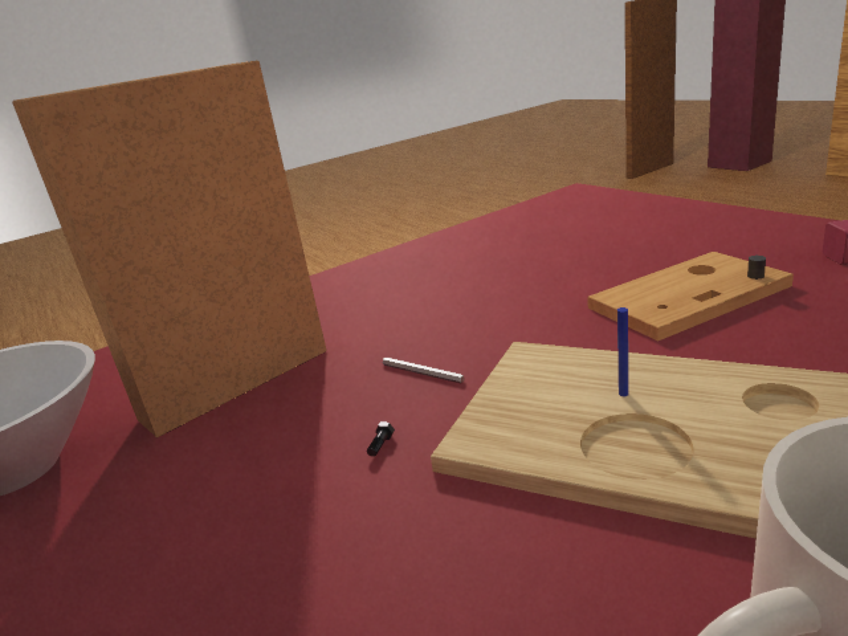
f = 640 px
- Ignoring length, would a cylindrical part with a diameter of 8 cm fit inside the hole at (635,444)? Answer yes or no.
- No.
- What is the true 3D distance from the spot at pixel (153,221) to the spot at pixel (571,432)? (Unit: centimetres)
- About 26 cm.
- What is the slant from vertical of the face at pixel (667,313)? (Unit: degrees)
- About 87°.
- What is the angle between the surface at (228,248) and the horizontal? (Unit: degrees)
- About 90°.
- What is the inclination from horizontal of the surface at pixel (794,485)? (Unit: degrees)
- About 90°.
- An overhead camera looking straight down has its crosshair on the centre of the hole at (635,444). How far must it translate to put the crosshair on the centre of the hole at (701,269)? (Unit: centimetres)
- About 23 cm.
